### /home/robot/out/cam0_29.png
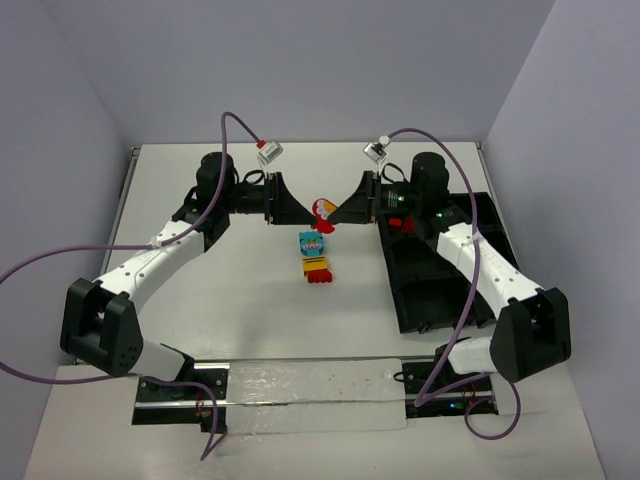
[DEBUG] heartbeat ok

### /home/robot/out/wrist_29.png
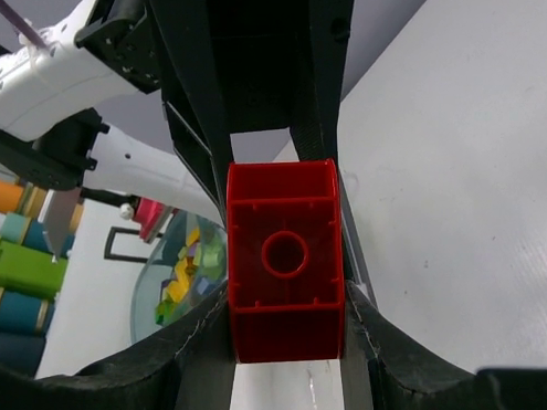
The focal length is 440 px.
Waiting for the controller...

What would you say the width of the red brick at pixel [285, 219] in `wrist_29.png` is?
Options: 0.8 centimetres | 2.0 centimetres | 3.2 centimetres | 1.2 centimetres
3.2 centimetres
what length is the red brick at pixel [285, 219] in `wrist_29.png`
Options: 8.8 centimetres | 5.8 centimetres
5.8 centimetres
